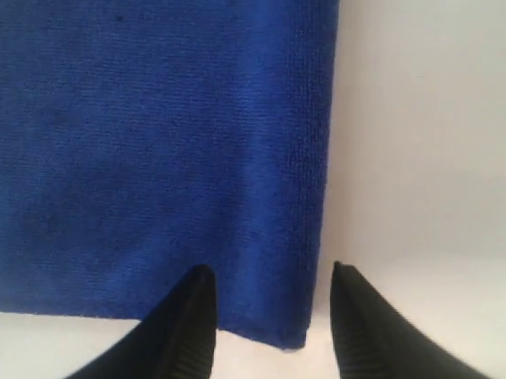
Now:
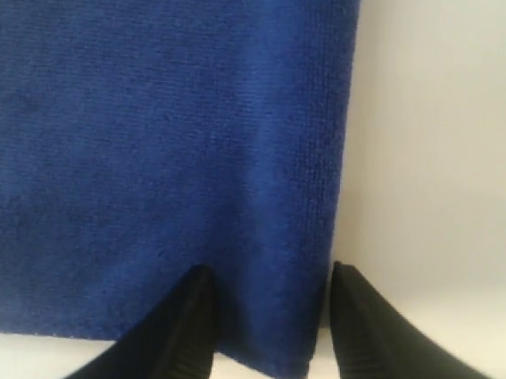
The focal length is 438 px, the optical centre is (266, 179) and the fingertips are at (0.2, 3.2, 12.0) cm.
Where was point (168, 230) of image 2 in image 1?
[178, 220]
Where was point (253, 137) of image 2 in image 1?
[249, 137]
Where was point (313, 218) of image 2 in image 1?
[304, 205]
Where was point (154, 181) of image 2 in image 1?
[165, 178]
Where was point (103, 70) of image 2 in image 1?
[120, 85]
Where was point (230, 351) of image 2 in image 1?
[233, 327]
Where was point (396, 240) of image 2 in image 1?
[383, 215]
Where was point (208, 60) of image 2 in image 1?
[209, 72]
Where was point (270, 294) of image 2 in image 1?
[268, 274]
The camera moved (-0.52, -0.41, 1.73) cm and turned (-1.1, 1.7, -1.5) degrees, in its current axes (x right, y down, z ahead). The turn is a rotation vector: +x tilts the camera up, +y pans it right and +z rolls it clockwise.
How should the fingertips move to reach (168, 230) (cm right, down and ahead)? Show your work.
Match in image 1: (178, 220)
Lens distortion: small
Corrected for the turn = (178, 220) rotated by (1.1, -1.7, 1.5) degrees = (164, 209)
Shift in y = 209 − 230 = -21 px
Pixels from centre = 209 − 179 = 30 px
Depth = (focal length × move down − pixels from centre × move ahead) ÷ shift = (438 × (-0.41) − 30 × 1.73) ÷ (-21) = (-179.58 − 51.9) ÷ (-21) = -231.48 ÷ (-21) = 11.0 cm
Right of the camera = (x − centre x) × depth ÷ focal length = (168 − 266) × 11.0 ÷ 438 = -2.5 cm
Down from the camera = (y − centre y) × depth ÷ focal length = (230 − 179) × 11.0 ÷ 438 = 1.3 cm
From the fingertips = (right, down, depth) − fingertips = (-2.5, 1.3, 11.0) − (0.2, 3.2, 12.0) = (-2.7, -1.9, -1.0) cm
Between the fingers? no
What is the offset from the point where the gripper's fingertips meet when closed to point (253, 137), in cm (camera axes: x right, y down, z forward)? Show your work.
Match in image 1: (249, 137)
Lens distortion: small
Corrected for the turn = (249, 137) rotated by (1.1, -1.7, 1.5) degrees = (237, 128)
Shift in x = 237 − 253 = -16 px
Pixels from centre = 237 − 266 = -29 px
Depth = (focal length × move right − pixels from centre × move ahead) ÷ shift = (438 × (-0.52) − (-29) × 1.73) ÷ (-16) = (-227.76 − (-50.17)) ÷ (-16) = -177.59 ÷ (-16) = 11.1 cm
Right of the camera = (x − centre x) × depth ÷ focal length = (253 − 266) × 11.1 ÷ 438 = -0.3 cm
Down from the camera = (y − centre y) × depth ÷ focal length = (137 − 179) × 11.1 ÷ 438 = -1.1 cm
From the fingertips = (right, down, depth) − fingertips = (-0.3, -1.1, 11.1) − (0.2, 3.2, 12.0) = (-0.5, -4.3, -0.9) cm
Between the fingers? no
